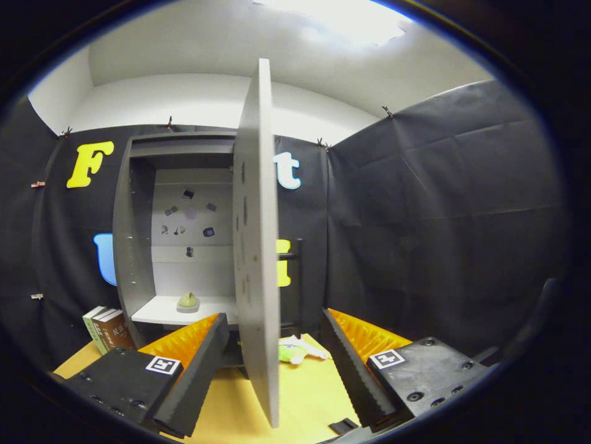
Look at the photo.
Which is closer: pixel (436, 240), pixel (311, 203)?
Answer: Going with pixel (436, 240).
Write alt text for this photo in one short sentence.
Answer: A two-fingered gripper faces an open grey cabinet on a wooden table, with black sheets and colourful letters behind it.
Which object lies further away from the lens, pixel (324, 242) or pixel (232, 135)?
Answer: Pixel (324, 242) lies farther out.
depth from camera for the grey cabinet @ (132, 246)
[metres]
Answer: About 0.482 m.
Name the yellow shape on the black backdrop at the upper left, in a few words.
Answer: A yellow letter F
Of pixel (166, 306) and pixel (188, 222), which one is farther from the camera?
Answer: Farther: pixel (188, 222)
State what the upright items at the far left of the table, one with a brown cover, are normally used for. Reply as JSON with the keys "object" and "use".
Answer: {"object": "books", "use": "reading"}
